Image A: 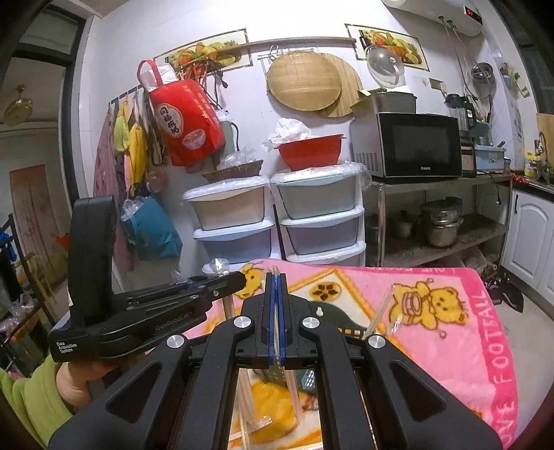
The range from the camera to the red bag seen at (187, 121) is 758 mm.
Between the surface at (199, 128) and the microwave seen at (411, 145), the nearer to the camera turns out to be the microwave seen at (411, 145).
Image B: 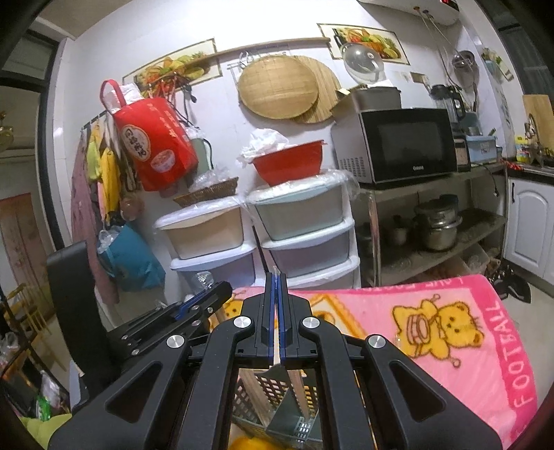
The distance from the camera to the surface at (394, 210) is 1058 mm.
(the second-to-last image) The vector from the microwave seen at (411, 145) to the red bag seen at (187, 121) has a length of 914 mm.
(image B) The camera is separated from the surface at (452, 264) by 837 mm.
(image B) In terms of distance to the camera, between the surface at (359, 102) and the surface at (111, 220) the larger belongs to the surface at (111, 220).
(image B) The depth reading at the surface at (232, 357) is 62 mm.
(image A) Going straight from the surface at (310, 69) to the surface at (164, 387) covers 1221 mm.
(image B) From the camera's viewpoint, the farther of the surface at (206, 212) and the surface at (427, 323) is the surface at (206, 212).
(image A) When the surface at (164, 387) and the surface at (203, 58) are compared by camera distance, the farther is the surface at (203, 58).
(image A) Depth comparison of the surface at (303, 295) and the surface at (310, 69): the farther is the surface at (310, 69).
